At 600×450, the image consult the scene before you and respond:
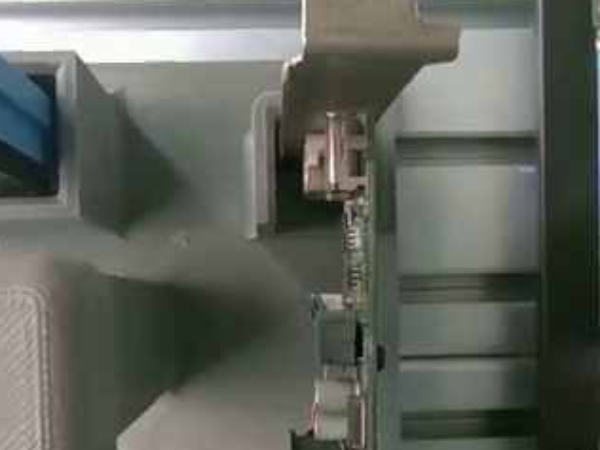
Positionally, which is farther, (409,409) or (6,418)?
(409,409)

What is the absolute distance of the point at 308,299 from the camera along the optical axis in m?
0.209

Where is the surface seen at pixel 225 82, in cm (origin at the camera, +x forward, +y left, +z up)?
(21.4, 2.1, 3.9)

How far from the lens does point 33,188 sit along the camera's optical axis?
16.9 centimetres

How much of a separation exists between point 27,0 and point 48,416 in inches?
7.09

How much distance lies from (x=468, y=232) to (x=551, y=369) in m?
0.045

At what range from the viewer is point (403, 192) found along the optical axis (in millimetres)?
218

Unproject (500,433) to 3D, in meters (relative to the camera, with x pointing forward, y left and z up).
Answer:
(0.212, -0.058, -0.061)

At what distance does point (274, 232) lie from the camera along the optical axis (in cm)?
20.4

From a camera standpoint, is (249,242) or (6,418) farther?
(249,242)

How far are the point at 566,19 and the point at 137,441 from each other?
0.534 feet

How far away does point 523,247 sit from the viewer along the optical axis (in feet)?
0.713

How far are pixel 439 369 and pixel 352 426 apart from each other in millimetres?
79

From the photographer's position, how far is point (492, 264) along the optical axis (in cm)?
21.7

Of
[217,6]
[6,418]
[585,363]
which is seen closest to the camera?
[6,418]

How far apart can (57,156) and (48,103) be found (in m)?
0.012

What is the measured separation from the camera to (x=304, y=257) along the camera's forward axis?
0.688 ft

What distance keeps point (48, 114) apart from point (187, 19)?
0.209 feet

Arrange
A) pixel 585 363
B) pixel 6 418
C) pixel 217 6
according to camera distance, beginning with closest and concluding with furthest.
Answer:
pixel 6 418, pixel 585 363, pixel 217 6

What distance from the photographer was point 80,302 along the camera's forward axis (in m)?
0.072

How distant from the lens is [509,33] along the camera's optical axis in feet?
0.733

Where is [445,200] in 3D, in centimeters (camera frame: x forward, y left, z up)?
(21.8, -4.2, 0.7)

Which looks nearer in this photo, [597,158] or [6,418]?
[6,418]
